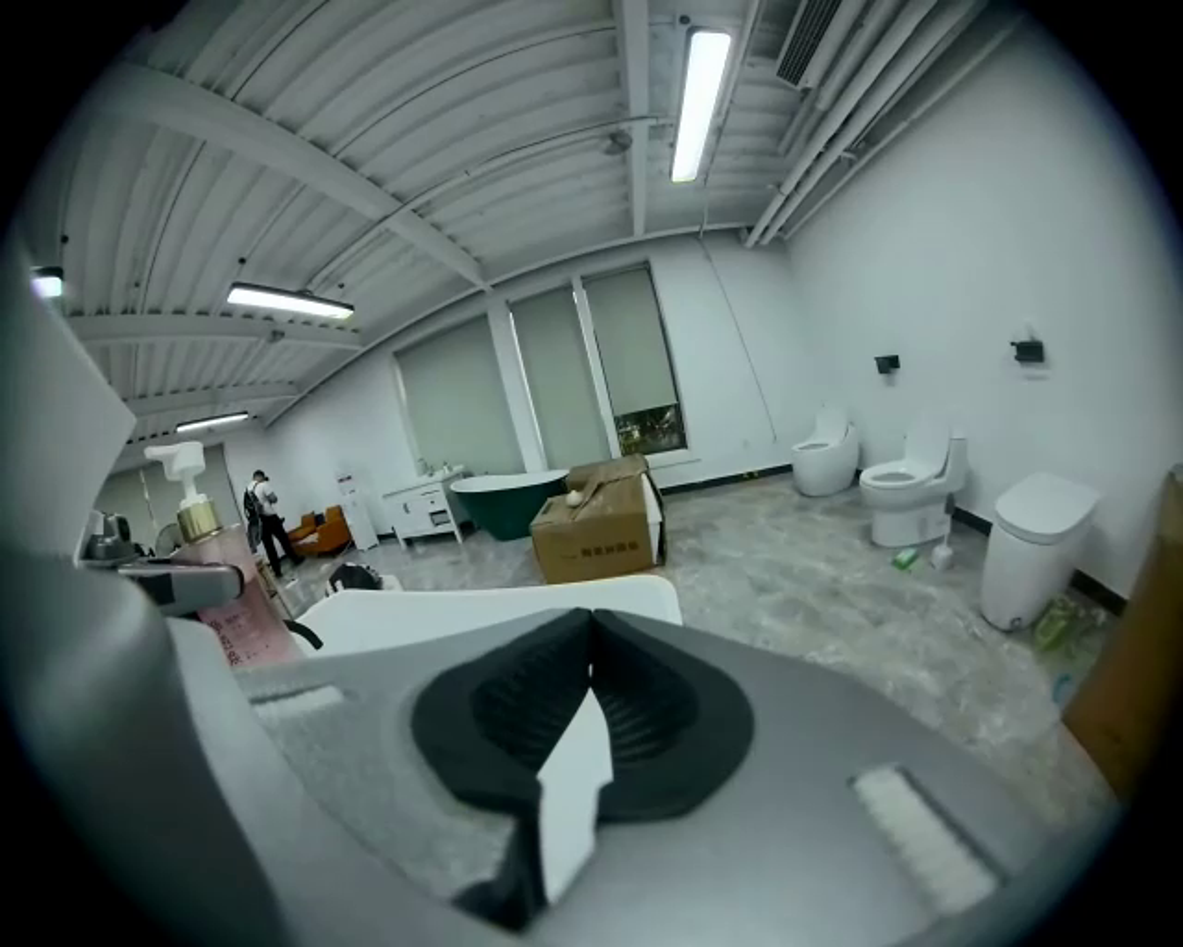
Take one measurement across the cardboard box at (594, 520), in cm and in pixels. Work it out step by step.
Physical size ≈ 79.8 cm
Endpoints: (532, 529), (660, 511)
Size in pixels = √((660 − 532)² + (529 − 511)²) = 129 px
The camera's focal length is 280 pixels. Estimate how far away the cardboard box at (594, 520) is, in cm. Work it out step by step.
Depth = focal length × physical size / size in pixels = 280 × 79.8 / 129 = 173.2 cm
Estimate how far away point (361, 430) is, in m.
3.355
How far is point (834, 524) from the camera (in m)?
1.608
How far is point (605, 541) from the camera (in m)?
1.670
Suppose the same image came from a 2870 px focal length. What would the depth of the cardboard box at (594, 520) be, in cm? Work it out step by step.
Depth = focal length × physical size / size in pixels = 2870 × 79.8 / 129 = 1775.4 cm
